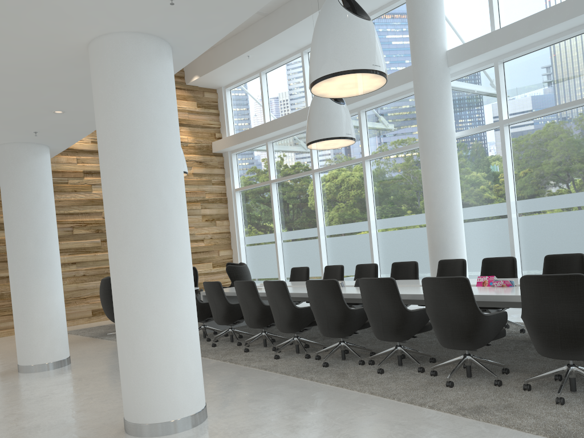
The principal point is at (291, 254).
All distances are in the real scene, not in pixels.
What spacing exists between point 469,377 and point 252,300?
3026 millimetres

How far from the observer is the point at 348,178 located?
11.7m

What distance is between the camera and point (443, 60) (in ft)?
29.3

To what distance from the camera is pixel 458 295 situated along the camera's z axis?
14.1 ft

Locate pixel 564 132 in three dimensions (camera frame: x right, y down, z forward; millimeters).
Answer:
(4355, -1951, 8088)

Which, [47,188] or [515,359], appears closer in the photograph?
[515,359]

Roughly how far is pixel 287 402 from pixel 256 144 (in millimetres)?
10292

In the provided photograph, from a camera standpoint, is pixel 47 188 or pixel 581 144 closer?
pixel 47 188

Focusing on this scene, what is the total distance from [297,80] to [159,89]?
932cm

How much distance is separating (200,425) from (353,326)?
213 centimetres

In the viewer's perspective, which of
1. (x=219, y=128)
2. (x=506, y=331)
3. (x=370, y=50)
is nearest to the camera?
(x=370, y=50)

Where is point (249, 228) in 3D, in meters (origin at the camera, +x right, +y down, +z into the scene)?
(-1.22, -0.72, 14.47)

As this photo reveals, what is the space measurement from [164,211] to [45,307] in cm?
391

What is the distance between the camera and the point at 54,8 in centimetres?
341

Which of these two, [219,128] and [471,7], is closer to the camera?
[471,7]

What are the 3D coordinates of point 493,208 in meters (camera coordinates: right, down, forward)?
(3.63, -0.82, 9.13)

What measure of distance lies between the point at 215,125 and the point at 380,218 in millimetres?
6140

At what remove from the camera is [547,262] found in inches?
243

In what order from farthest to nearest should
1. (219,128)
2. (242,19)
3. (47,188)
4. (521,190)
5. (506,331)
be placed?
(219,128)
(521,190)
(47,188)
(506,331)
(242,19)

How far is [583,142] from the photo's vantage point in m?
7.88

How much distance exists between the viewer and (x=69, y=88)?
495 cm

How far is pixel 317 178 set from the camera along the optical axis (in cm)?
1235

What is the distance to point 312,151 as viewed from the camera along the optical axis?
1228cm
